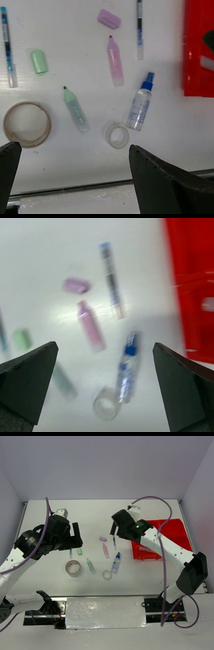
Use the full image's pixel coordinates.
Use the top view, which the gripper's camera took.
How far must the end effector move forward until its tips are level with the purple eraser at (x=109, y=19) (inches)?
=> Something like 13.0 inches.
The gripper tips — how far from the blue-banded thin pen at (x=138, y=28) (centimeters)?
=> 37.6 centimeters in a straight line.
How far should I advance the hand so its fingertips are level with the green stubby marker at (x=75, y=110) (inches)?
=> 8.1 inches ahead.
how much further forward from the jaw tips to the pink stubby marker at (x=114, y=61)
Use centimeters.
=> Roughly 28.5 centimeters ahead of the tips.
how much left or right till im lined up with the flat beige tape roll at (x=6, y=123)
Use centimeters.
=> Just about 13.1 centimeters left.
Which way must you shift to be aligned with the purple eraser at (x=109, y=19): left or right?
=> Right, no doubt.
